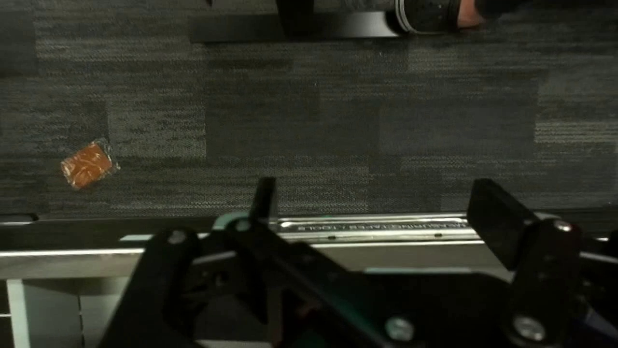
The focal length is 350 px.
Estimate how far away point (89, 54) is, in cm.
117.3
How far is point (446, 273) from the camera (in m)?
0.10
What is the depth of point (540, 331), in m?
0.07
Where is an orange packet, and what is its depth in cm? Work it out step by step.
Location: (88, 164)
Edge pixels: (65, 178), (109, 152)
Size in the image = sqrt((109 - 65)^2 + (178 - 152)^2) = 51 px
Actual size ≈ 17.6 cm
Depth = focal length * actual size / size in the image = 350 * 17.6 / 51 = 120.8 cm
